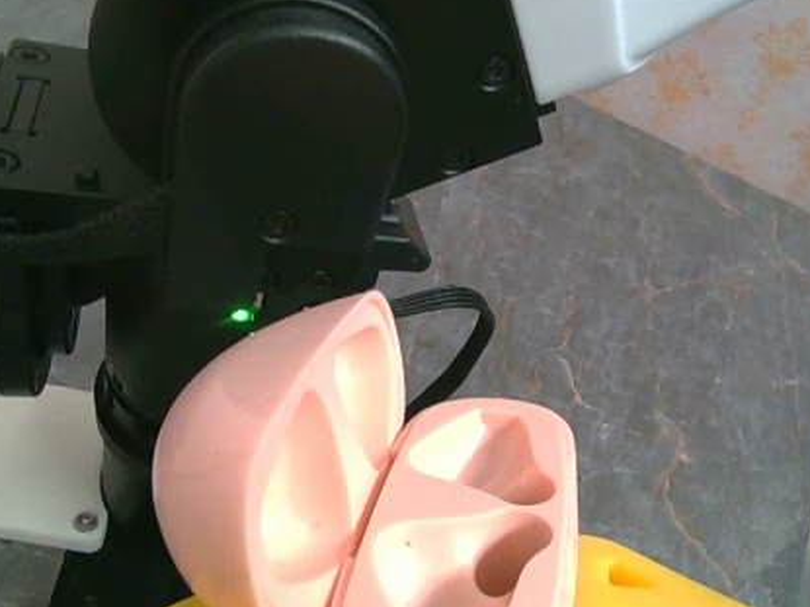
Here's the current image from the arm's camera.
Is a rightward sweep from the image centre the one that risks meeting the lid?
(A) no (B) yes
A
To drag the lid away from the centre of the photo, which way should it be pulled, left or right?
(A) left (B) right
A
